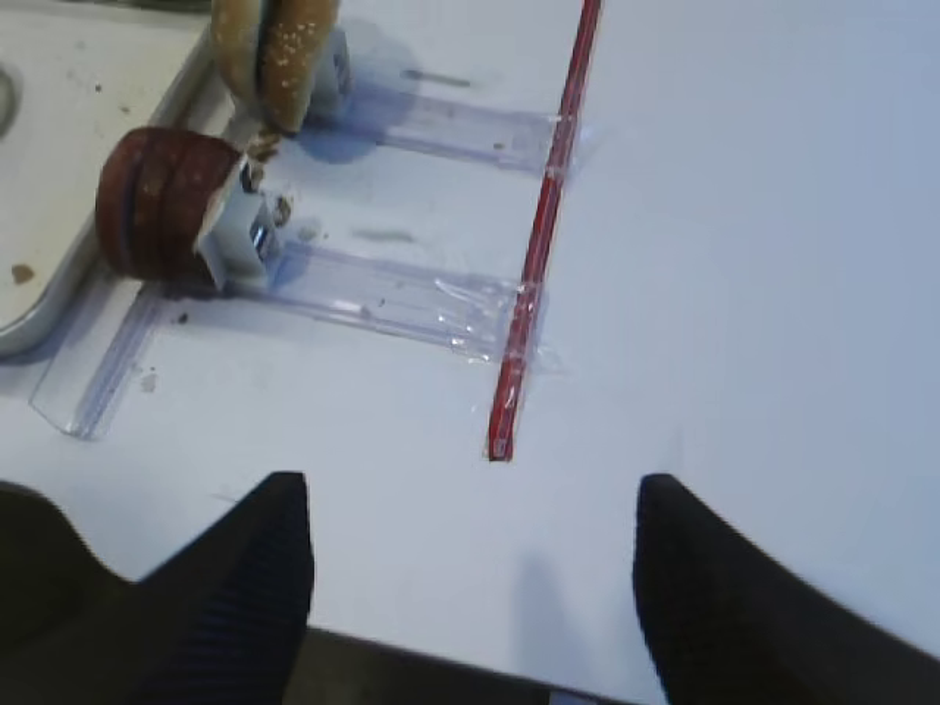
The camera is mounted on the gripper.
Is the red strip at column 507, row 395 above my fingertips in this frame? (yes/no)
yes
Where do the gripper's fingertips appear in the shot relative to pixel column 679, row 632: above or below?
above
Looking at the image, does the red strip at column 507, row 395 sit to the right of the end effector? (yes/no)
yes
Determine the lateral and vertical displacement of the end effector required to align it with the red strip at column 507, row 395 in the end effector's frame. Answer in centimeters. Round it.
2 cm right, then 7 cm down
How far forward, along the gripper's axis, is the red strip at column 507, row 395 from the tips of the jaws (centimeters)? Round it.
18 cm
